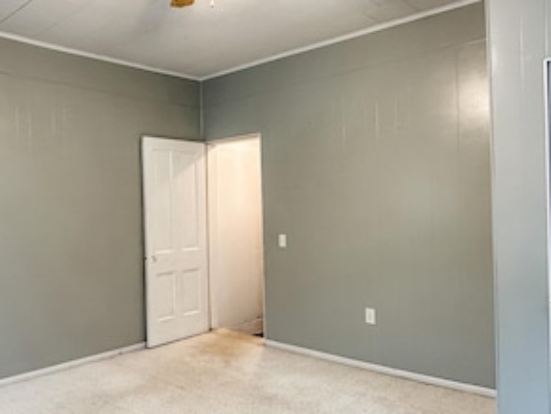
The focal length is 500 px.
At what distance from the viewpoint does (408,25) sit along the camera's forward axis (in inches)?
156

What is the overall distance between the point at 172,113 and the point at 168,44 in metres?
1.00

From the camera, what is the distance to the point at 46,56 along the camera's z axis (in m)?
4.05

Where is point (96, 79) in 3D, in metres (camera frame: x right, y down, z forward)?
(-1.64, -1.15, 4.42)

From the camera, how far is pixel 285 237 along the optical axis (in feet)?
15.6

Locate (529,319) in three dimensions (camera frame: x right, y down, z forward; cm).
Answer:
(122, 55, 261)

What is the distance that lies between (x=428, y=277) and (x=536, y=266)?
1367 mm

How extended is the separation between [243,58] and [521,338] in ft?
10.9

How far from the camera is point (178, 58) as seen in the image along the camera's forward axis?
461cm

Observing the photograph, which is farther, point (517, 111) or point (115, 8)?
point (115, 8)

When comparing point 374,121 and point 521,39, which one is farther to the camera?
point 374,121

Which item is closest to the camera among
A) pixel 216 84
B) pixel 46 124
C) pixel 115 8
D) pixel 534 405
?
pixel 534 405

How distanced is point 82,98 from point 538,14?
344 cm

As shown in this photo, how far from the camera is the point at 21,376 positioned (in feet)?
12.5

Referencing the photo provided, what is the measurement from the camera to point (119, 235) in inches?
181

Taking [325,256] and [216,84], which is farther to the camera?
[216,84]

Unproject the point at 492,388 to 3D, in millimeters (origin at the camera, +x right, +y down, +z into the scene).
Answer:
(1469, 1252, 3633)

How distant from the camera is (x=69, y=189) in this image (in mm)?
4205

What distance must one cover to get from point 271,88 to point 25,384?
10.9ft

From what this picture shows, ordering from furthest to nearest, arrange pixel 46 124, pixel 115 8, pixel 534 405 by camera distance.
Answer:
pixel 46 124
pixel 115 8
pixel 534 405

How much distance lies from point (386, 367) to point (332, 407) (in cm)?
88

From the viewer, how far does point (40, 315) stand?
13.0 feet

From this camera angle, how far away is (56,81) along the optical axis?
13.5ft
